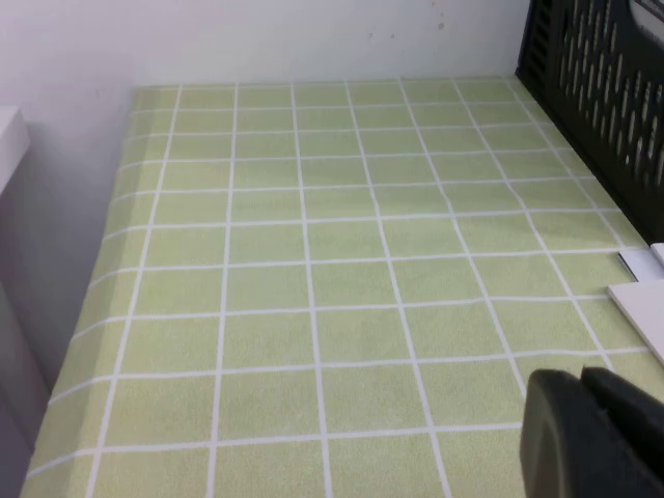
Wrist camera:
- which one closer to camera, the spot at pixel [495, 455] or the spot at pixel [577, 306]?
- the spot at pixel [495, 455]
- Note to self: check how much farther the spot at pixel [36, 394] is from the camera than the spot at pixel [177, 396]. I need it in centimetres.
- 37.6 centimetres
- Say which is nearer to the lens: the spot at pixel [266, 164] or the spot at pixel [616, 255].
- the spot at pixel [616, 255]
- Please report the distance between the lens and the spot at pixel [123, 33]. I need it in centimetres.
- 51.6 centimetres
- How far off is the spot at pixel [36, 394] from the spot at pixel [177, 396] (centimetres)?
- 45.3 centimetres
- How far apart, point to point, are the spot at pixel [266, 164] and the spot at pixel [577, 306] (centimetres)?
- 22.9 centimetres
